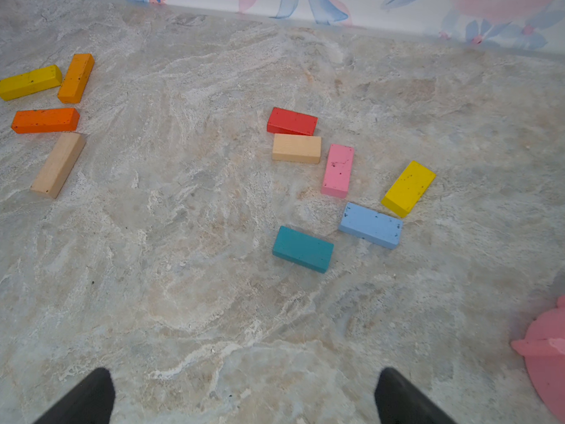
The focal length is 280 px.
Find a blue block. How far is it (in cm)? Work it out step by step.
Location: (363, 222)
Edges: (343, 216), (399, 235)
Size in pixels = √((399 − 343)² + (235 − 216)²) = 59 px
Physical size ≈ 6.1 cm
Distance from the camera = focal length × physical size ÷ size in pixels = 280 × 6.1 ÷ 59 = 28.9 cm
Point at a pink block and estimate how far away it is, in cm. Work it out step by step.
Location: (341, 154)
Edges: (333, 196), (344, 145)
Size in pixels = √((344 − 333)² + (196 − 145)²) = 52 px
Physical size ≈ 6.5 cm
Distance from the camera = focal length × physical size ÷ size in pixels = 280 × 6.5 ÷ 52 = 35.0 cm
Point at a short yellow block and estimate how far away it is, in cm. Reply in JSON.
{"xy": [413, 182], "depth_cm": 32.1}
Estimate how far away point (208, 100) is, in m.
0.411
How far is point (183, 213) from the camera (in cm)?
34.1
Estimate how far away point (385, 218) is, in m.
0.307
